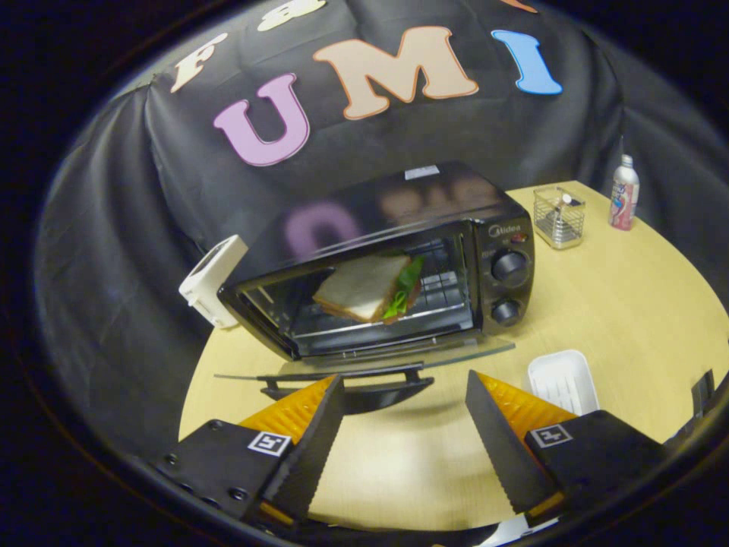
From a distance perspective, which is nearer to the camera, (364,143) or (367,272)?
(367,272)

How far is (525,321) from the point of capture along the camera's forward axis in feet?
0.950

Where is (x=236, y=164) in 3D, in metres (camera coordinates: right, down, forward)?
(-0.417, -0.388, 0.635)

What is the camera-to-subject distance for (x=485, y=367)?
26.1 centimetres

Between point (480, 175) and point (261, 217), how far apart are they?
0.702 m

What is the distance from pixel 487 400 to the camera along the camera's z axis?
93mm

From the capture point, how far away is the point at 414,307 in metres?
0.320

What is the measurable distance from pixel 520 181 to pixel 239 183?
2.828 ft

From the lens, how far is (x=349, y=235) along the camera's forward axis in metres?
0.225

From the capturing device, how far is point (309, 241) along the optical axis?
0.249m

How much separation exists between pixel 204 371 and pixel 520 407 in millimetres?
584

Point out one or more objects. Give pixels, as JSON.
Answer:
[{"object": "door handle", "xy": [346, 384]}, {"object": "black toaster oven", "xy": [399, 251]}]

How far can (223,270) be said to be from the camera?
1.731 feet

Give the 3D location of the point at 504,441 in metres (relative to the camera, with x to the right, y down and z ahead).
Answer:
(0.050, 0.074, 0.062)

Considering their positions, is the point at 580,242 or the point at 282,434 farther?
the point at 580,242

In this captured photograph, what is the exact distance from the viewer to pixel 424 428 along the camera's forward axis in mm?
225

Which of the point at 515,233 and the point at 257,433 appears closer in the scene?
the point at 257,433

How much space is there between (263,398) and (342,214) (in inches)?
13.33
